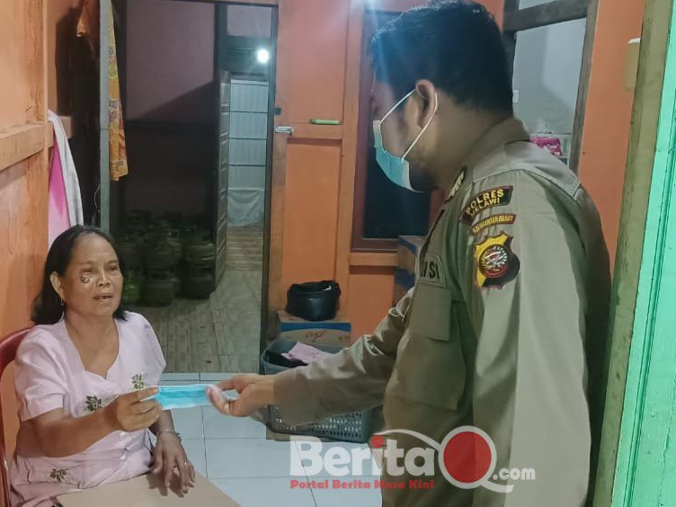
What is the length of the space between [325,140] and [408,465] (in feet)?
10.5

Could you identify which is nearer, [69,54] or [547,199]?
[547,199]

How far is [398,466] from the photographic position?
130 cm

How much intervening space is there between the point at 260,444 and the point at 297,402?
1.95 m

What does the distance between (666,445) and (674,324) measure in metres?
0.15

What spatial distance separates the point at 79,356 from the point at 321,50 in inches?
111

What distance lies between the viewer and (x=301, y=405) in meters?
1.67

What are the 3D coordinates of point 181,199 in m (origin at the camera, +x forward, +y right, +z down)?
(7.48, -1.54, -0.53)

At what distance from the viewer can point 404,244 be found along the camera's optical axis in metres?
4.38

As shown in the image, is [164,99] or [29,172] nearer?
[29,172]

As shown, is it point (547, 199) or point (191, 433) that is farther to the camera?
point (191, 433)

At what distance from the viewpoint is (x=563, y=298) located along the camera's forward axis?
0.98 meters

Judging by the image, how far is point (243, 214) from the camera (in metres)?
8.93

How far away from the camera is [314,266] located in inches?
175

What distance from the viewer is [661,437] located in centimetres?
94

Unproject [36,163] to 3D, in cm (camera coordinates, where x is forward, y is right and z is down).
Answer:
(231, -92, -28)

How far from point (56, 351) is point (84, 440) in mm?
220

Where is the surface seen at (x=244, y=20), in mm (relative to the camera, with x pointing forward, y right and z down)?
(7457, -906, -2263)

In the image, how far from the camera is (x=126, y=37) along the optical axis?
6.76 m

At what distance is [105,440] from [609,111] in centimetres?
174

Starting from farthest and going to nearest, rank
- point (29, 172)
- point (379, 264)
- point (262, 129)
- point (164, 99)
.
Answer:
point (262, 129) > point (164, 99) > point (379, 264) > point (29, 172)

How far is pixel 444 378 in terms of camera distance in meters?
1.16

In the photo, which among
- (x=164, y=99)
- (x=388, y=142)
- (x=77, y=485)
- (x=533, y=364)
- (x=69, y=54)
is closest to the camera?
(x=533, y=364)
